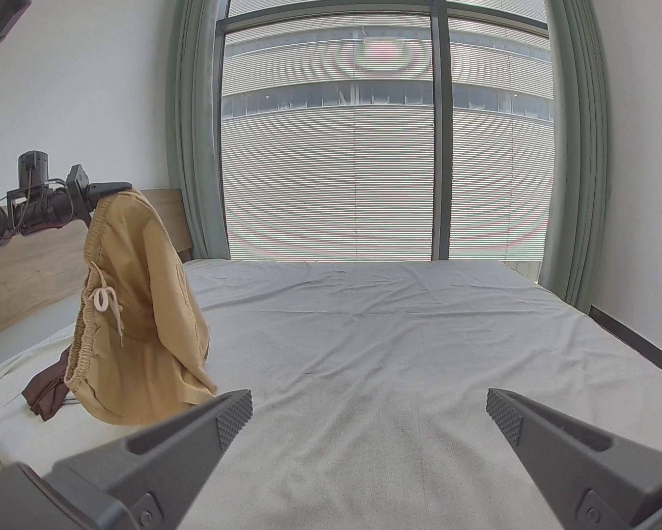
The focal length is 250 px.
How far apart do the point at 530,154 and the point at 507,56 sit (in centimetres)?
66.2

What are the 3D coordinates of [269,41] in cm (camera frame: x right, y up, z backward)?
(-45.6, 146.3, -135.4)

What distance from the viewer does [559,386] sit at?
0.366 m

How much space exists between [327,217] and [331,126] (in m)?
0.555

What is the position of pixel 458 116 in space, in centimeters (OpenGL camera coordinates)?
(71.3, 86.6, -121.8)

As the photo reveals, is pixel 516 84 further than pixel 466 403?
Yes

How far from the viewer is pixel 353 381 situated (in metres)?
0.509

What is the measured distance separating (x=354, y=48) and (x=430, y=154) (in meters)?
0.837

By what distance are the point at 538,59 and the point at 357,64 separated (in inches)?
46.86

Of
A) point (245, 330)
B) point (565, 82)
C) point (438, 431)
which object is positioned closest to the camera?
point (438, 431)

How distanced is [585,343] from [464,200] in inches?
41.54

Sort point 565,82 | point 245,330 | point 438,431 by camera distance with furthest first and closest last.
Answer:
point 565,82 > point 245,330 > point 438,431

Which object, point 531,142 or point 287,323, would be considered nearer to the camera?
point 287,323

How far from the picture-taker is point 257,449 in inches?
14.35

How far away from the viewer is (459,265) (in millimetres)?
1242

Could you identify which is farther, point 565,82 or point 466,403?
point 565,82

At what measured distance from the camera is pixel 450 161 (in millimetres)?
1267

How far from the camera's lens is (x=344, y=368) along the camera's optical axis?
555 millimetres

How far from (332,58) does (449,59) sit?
2.330 feet

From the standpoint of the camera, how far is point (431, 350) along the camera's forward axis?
1.922 feet

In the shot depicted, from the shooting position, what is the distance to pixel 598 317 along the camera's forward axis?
3.438 ft

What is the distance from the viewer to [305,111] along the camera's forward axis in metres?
1.432

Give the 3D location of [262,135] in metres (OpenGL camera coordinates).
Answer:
(-0.450, 0.812, -1.505)
